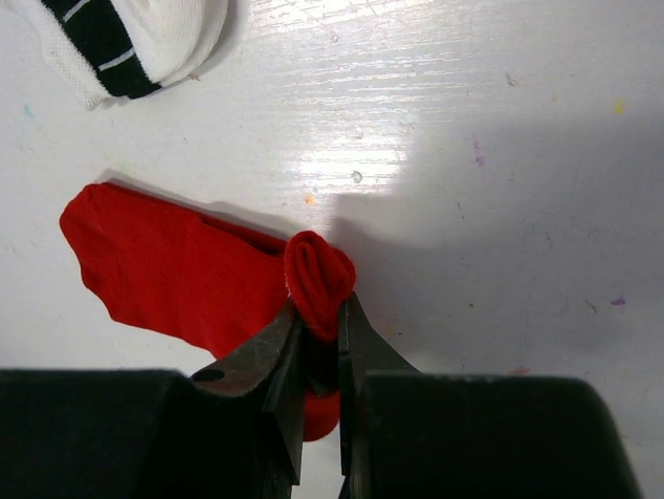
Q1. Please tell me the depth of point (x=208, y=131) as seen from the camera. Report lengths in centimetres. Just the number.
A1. 14.6

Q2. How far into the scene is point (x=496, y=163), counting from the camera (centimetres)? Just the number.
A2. 10.7

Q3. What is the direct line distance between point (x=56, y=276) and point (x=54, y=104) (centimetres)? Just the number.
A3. 13.2

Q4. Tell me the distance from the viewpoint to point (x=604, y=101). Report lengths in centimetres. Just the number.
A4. 9.0

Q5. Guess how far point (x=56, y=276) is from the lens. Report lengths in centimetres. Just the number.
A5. 26.4

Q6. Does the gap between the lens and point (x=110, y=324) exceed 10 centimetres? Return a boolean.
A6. True

